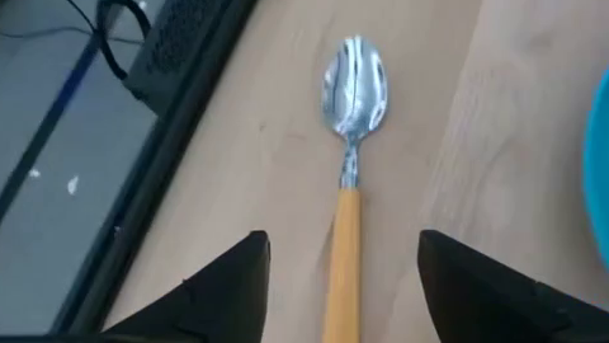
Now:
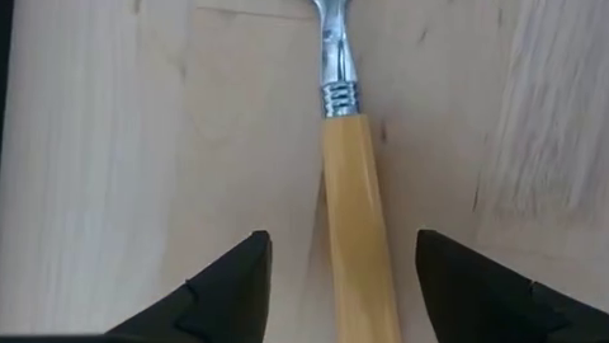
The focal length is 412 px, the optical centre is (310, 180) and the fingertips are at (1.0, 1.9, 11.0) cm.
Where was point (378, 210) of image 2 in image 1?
[358, 245]
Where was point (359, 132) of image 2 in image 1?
[353, 202]
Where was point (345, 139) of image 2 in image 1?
[348, 199]
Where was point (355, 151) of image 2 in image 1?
[352, 208]
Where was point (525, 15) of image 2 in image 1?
[439, 161]
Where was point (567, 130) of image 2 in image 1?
[455, 214]
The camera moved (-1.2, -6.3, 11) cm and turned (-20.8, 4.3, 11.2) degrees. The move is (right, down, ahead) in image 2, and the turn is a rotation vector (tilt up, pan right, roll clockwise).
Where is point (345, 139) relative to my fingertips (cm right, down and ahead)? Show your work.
Same point in image 1: (348, 199)
Lens distortion: small
Corrected for the turn = (348, 199) rotated by (20.8, -4.3, -11.2) degrees = (306, 41)
Disparity in y = 41 - 139 = -98 px
Pixels from centre = 41 - 180 = -139 px
Depth = (focal length × move down - pixels from centre × move ahead) / disparity = (412 × (-6.3) - (-139) × 11) / (-98) = (-2595.6 - (-1529)) / (-98) = -1066.6 / (-98) = 10.9 cm
Right of the camera = (x - centre x) × depth / focal length = (345 - 310) × 10.9 / 412 = 0.9 cm
Down from the camera = (y - centre y) × depth / focal length = (139 - 180) × 10.9 / 412 = -1.1 cm
Offset = (right, down, depth) - fingertips = (0.9, -1.1, 10.9) - (1.0, 1.9, 11.0) = (-0.1, -3.0, -0.1) cm
Would the fingertips close on that exact spot? no
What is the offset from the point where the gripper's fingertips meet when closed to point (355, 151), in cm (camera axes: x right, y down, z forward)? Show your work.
Same point in image 1: (352, 208)
Lens distortion: small
Corrected for the turn = (352, 208) rotated by (20.8, -4.3, -11.2) degrees = (312, 50)
Disparity in y = 50 - 151 = -101 px
Pixels from centre = 50 - 180 = -130 px
Depth = (focal length × move down - pixels from centre × move ahead) / disparity = (412 × (-6.3) - (-130) × 11) / (-101) = (-2595.6 - (-1430)) / (-101) = -1165.6 / (-101) = 11.5 cm
Right of the camera = (x - centre x) × depth / focal length = (355 - 310) × 11.5 / 412 = 1.3 cm
Down from the camera = (y - centre y) × depth / focal length = (151 - 180) × 11.5 / 412 = -0.8 cm
Offset = (right, down, depth) - fingertips = (1.3, -0.8, 11.5) - (1.0, 1.9, 11.0) = (0.3, -2.7, 0.5) cm
Would the fingertips close on that exact spot? no
